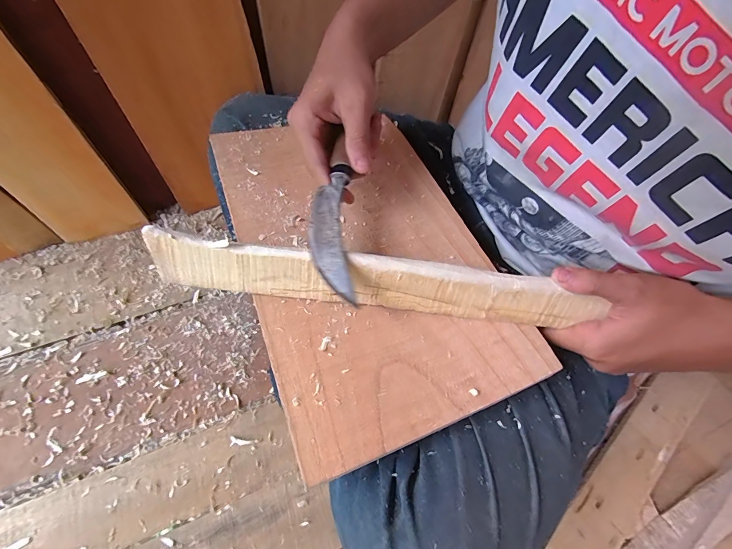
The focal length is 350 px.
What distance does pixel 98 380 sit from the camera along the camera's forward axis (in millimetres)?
453

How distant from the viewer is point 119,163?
0.481 meters

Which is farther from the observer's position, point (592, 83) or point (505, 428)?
point (505, 428)

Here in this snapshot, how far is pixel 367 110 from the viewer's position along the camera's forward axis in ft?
0.920

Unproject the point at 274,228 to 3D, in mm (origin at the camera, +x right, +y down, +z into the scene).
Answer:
(-79, -40, 303)

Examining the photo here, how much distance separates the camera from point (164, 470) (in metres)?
0.410

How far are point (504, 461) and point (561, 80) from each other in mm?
267

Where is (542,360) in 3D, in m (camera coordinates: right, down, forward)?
(0.137, 0.067, 0.271)

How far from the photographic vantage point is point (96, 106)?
1.388 ft

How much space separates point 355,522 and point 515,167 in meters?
0.304

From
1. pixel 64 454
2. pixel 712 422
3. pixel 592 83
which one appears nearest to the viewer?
pixel 592 83

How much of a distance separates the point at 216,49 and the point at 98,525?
0.558 m

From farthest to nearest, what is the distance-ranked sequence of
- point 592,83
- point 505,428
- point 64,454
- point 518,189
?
point 64,454 > point 518,189 > point 505,428 > point 592,83

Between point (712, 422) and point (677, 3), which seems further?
point (712, 422)

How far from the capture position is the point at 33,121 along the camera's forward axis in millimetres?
388

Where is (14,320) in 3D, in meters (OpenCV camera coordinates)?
(-0.476, 0.062, 0.475)

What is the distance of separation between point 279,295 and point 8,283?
1.645ft

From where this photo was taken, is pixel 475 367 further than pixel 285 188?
No

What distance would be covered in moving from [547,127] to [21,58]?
48.1cm

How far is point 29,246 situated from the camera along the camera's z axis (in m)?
0.510

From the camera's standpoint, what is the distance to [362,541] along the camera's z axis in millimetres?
229

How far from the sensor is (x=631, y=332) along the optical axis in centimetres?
25.3

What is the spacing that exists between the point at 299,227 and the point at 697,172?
271 millimetres
